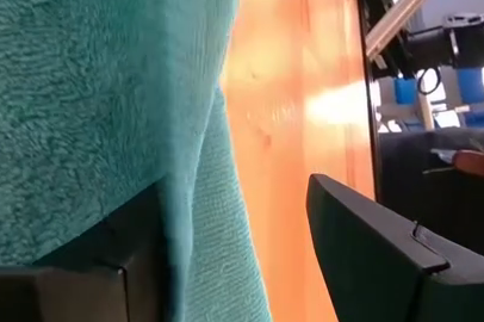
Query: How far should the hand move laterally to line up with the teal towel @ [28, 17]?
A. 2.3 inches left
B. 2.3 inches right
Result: A
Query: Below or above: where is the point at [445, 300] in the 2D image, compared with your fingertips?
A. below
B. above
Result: A
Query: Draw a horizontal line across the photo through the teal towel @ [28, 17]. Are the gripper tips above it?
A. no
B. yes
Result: A
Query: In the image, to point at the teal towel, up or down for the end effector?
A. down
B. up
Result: B
